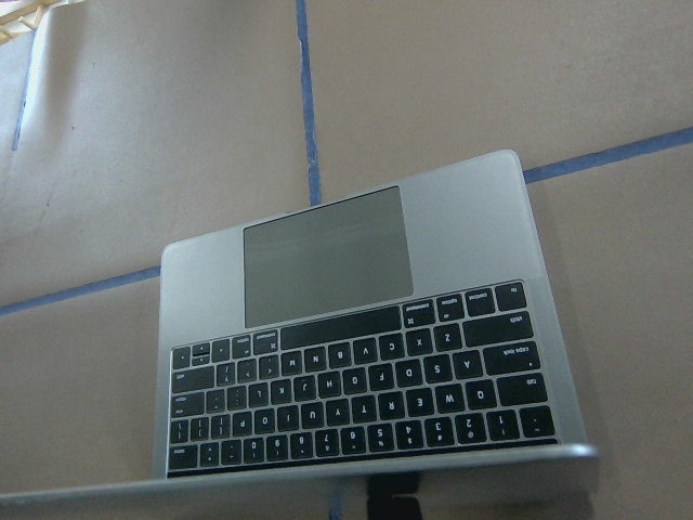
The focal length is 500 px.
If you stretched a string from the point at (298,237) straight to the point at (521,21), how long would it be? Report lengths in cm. 23.7 cm.
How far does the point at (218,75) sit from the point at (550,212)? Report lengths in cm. 35.0 cm.
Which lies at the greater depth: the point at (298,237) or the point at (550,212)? The point at (298,237).
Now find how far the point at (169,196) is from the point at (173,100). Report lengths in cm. 11.2 cm.
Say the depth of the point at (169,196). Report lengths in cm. 47.6 cm.
